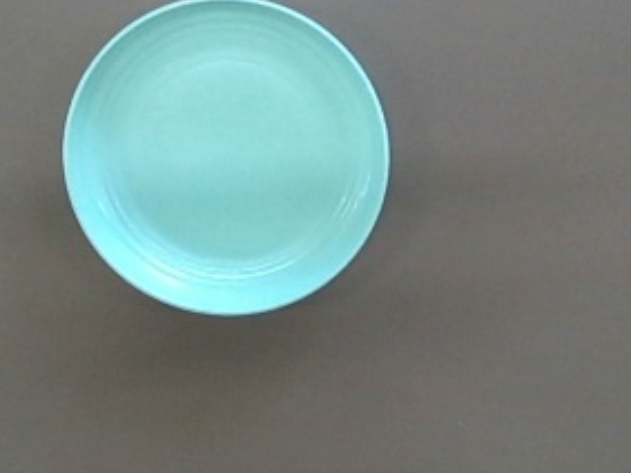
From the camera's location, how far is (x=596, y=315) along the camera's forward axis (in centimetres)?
58.2

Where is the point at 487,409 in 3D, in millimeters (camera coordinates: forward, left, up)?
(597, -116, -116)

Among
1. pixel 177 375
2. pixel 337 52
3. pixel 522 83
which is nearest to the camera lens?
pixel 337 52

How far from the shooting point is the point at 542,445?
1.989 feet

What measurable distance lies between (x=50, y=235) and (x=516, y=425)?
1.104 feet

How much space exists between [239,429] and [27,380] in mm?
146

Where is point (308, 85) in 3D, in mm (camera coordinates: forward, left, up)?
(528, 4, 93)

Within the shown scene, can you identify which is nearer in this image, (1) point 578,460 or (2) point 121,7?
(2) point 121,7

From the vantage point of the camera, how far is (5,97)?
52.9 centimetres

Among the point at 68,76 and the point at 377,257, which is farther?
the point at 377,257

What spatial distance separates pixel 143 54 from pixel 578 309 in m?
0.325

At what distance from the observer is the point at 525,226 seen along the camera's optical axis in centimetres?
56.4

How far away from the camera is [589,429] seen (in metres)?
0.604

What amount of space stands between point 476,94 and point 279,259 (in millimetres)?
161

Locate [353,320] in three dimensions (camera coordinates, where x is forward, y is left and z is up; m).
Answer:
(0.577, -0.024, -0.054)

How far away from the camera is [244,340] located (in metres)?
0.577

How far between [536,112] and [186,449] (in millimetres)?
323

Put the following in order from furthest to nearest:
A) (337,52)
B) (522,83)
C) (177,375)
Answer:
(177,375) > (522,83) > (337,52)

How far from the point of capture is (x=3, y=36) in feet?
1.700

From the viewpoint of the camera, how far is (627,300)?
0.580 m

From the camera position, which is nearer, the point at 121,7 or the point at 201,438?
the point at 121,7

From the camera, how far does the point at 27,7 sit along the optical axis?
20.25 inches

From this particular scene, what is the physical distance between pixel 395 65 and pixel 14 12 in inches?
9.33
